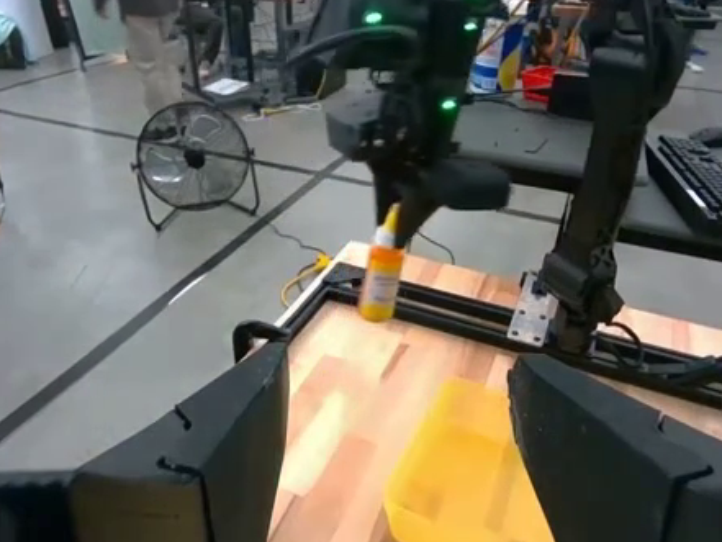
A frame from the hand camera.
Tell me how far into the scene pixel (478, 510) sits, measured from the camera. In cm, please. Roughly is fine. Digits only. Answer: 54
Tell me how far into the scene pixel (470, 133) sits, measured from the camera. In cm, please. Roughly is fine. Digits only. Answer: 107
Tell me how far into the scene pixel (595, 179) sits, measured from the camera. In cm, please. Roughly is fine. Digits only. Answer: 60
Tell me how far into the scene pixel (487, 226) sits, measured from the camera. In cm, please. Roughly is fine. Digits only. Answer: 279
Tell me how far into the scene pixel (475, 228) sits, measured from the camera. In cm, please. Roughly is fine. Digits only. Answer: 277
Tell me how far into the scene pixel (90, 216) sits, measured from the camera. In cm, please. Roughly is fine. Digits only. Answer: 287
